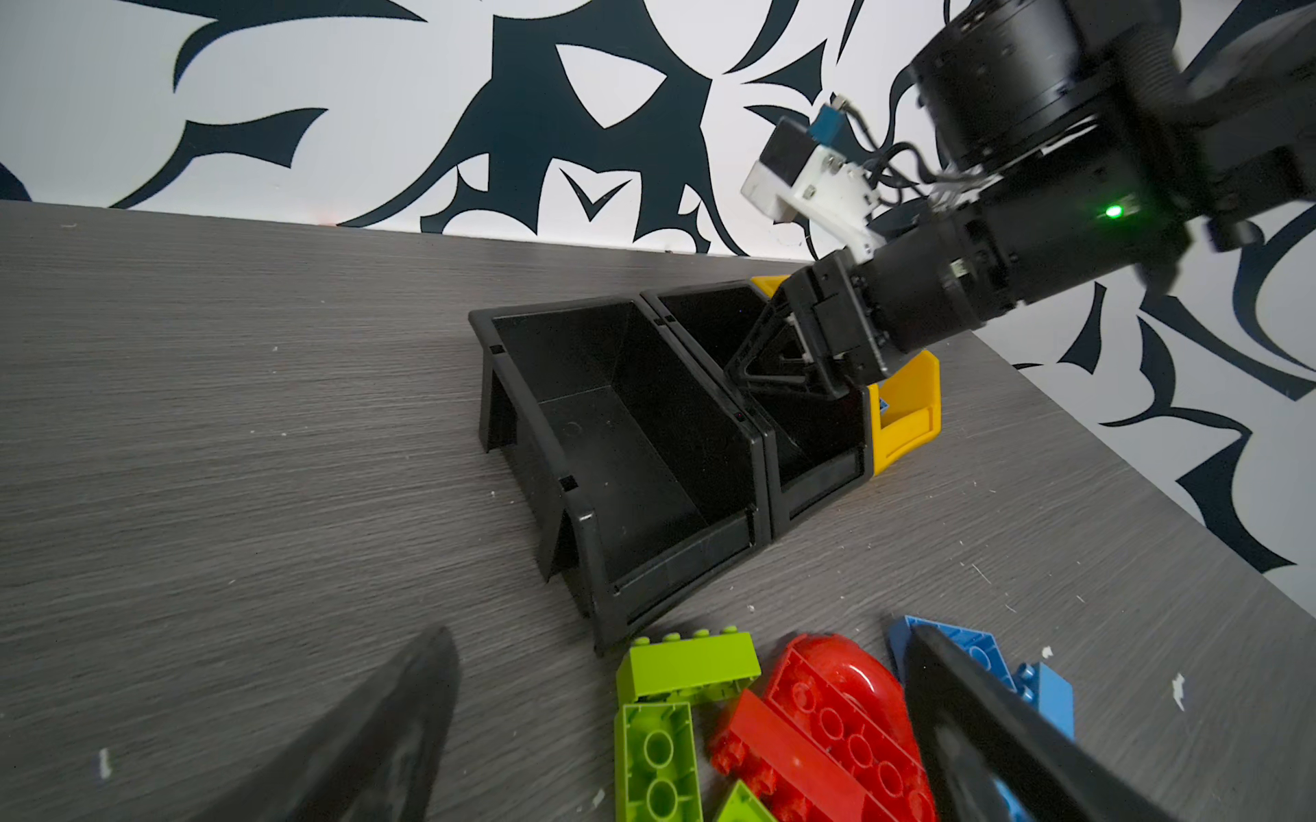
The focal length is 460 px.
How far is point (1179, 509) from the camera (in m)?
0.52
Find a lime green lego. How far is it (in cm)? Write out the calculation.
Location: (701, 669)
Endpoints: (617, 676), (757, 659)
Size in pixels = √((757 - 617)² + (676 - 659)²) = 141 px
Physical size ≈ 6.9 cm
Depth = focal length · physical size / size in pixels = 460 · 6.9 / 141 = 22.5 cm
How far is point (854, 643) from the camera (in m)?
0.28
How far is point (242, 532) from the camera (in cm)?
22.6
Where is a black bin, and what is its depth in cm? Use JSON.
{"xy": [632, 449], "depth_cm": 33.5}
